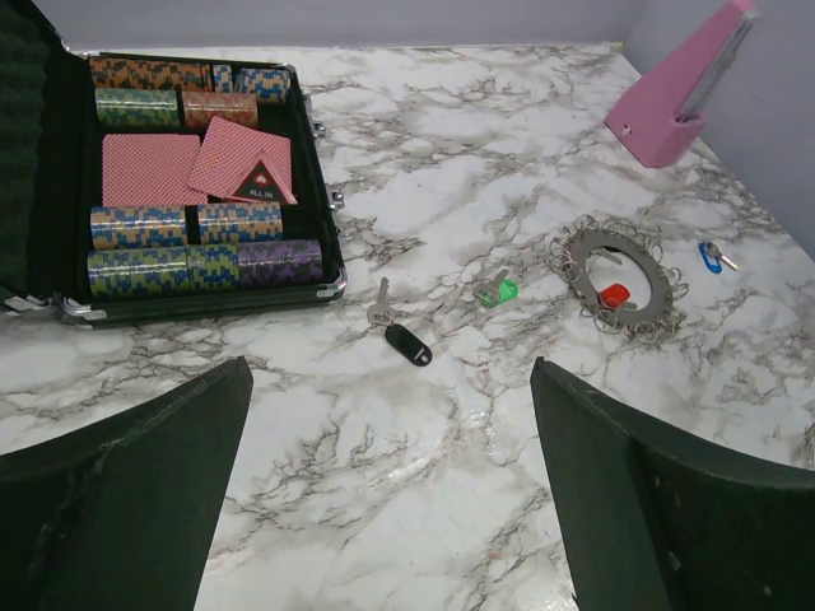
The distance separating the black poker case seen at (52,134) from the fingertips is 435 mm.
